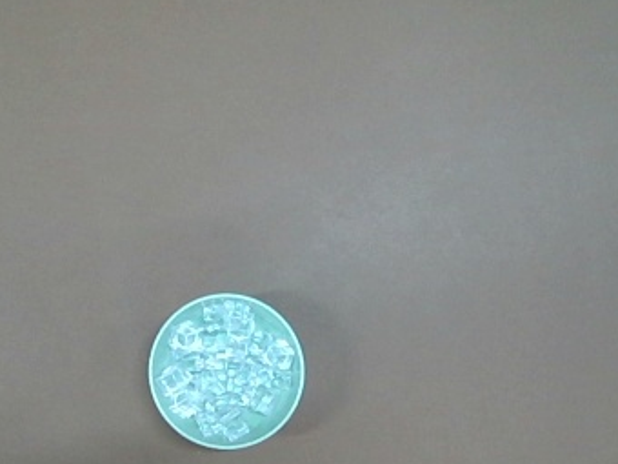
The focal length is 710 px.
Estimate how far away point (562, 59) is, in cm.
64.2
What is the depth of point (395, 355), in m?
0.655
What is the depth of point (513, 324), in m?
0.651
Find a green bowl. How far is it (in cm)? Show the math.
Position in the image: (262, 426)
Edges: (149, 371), (304, 371)
Apparent span = 304 - 149 = 155 px
Physical span ≈ 13.5 cm
Depth = focal length · physical span / apparent span = 710 · 13.5 / 155 = 61.8 cm
